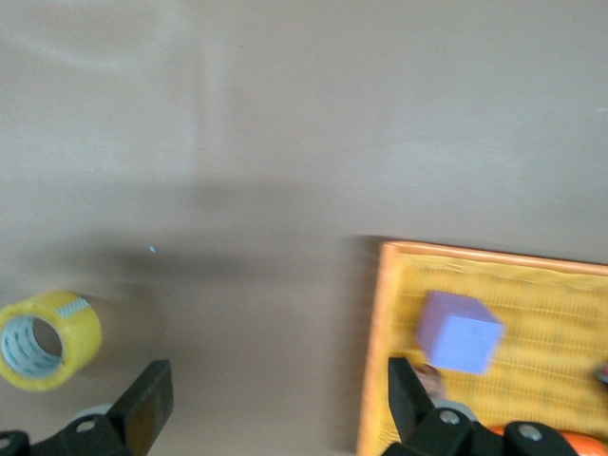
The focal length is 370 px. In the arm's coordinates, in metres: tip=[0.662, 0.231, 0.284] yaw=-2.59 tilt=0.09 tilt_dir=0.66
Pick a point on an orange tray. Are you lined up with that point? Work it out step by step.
Orange tray: at (380, 342)
Going straight down, the gripper lands at: (314, 249)
Gap right in the picture ~ 0.070 m
Gap up in the picture ~ -0.082 m
Picture right, in the arm's axes = (cos(yaw), sin(yaw)) = (cos(-2.59), sin(-2.59)) = (-0.852, -0.524)
Picture up, in the arm's axes = (-sin(yaw), cos(yaw)) = (0.524, -0.852)
Move = gap right * picture right + gap up * picture up = 0.070 * (-0.852, -0.524) + (-0.082) * (0.524, -0.852) = (-0.103, 0.033) m
New position = tip + move = (0.662, 0.231) + (-0.103, 0.033) = (0.559, 0.264) m
Length of the move = sqrt((-0.103)**2 + 0.033**2) = 0.108 m
Lined up (within 0.02 m)? 0.108 >= 0.02, so no
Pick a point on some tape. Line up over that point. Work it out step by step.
Tape: at (66, 328)
Going straight down, the gripper lands at: (314, 249)
Gap right in the picture ~ -0.289 m
Gap up in the picture ~ -0.084 m
Picture right, in the arm's axes = (cos(yaw), sin(yaw)) = (cos(-2.59), sin(-2.59)) = (-0.852, -0.524)
Picture up, in the arm's axes = (-sin(yaw), cos(yaw)) = (0.524, -0.852)
Move = gap right * picture right + gap up * picture up = -0.289 * (-0.852, -0.524) + (-0.084) * (0.524, -0.852) = (0.202, 0.223) m
New position = tip + move = (0.662, 0.231) + (0.202, 0.223) = (0.864, 0.454) m
Length of the move = sqrt(0.202**2 + 0.223**2) = 0.301 m
Lined up before moving (within 0.02 m)? 0.301 >= 0.02, so no
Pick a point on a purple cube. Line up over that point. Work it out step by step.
Purple cube: at (460, 332)
Going straight down, the gripper lands at: (314, 249)
Gap right in the picture ~ 0.151 m
Gap up in the picture ~ -0.074 m
Picture right, in the arm's axes = (cos(yaw), sin(yaw)) = (cos(-2.59), sin(-2.59)) = (-0.852, -0.524)
Picture up, in the arm's axes = (-sin(yaw), cos(yaw)) = (0.524, -0.852)
Move = gap right * picture right + gap up * picture up = 0.151 * (-0.852, -0.524) + (-0.074) * (0.524, -0.852) = (-0.167, -0.016) m
New position = tip + move = (0.662, 0.231) + (-0.167, -0.016) = (0.495, 0.215) m
Length of the move = sqrt((-0.167)**2 + (-0.016)**2) = 0.168 m
Lined up before moving (within 0.02 m)? 0.168 >= 0.02, so no
